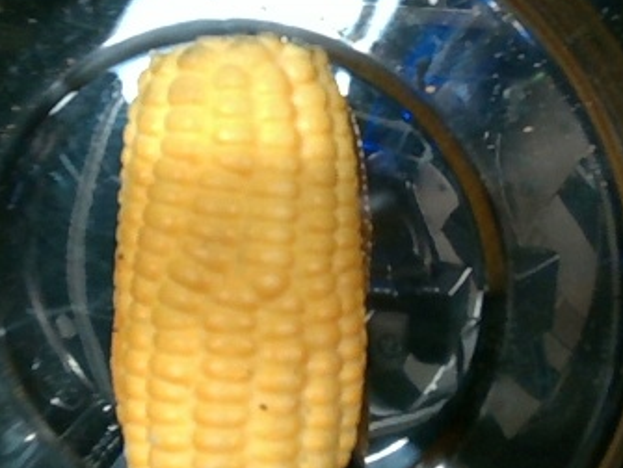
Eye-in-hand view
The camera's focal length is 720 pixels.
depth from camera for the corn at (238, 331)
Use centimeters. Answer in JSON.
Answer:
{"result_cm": 11.6}
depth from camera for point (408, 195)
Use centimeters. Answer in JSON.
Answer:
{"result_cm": 19.9}
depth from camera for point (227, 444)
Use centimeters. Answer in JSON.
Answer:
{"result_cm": 11.8}
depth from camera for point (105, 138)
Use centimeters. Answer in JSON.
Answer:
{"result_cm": 20.1}
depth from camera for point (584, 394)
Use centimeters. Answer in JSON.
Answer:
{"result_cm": 19.9}
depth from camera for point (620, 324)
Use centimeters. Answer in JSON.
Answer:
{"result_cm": 19.5}
